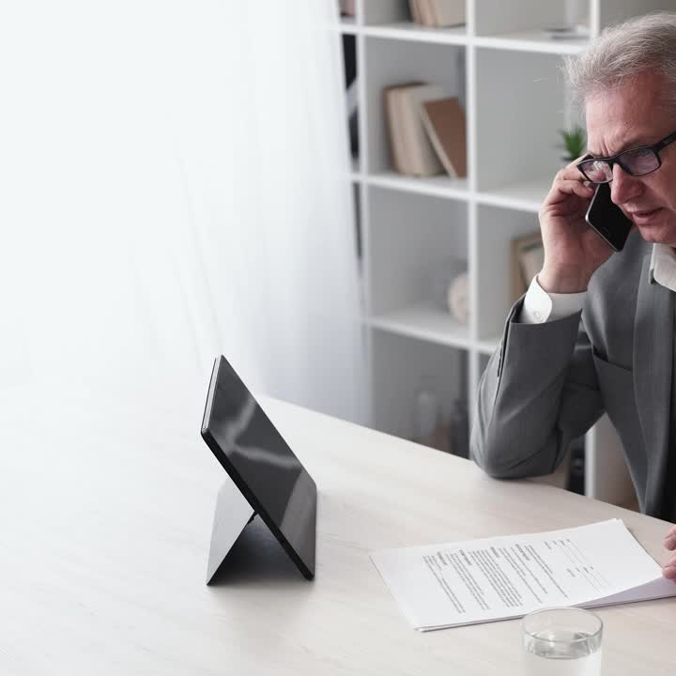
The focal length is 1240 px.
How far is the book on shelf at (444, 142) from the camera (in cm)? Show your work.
Edge pixels: (440, 98), (458, 179)
Real span ~ 23.3 cm
Apparent span = sqrt((458 - 440)**2 + (179 - 98)**2) = 83 px
Depth = focal length * real span / apparent span = 1240 * 23.3 / 83 = 348.1 cm
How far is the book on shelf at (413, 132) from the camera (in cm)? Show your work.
Edge pixels: (413, 83), (415, 176)
Real span ~ 26.4 cm
Apparent span = sqrt((415 - 413)**2 + (176 - 83)**2) = 93 px
Depth = focal length * real span / apparent span = 1240 * 26.4 / 93 = 352.0 cm
